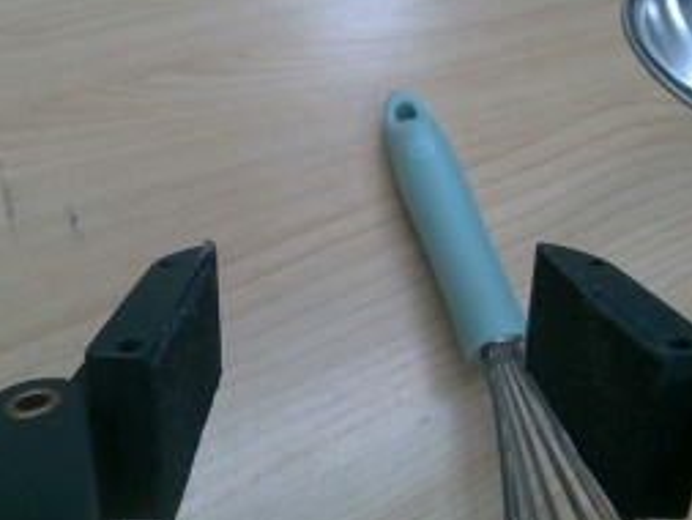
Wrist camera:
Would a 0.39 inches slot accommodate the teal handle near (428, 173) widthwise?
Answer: No
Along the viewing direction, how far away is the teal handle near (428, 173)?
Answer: Approximately 221 millimeters.
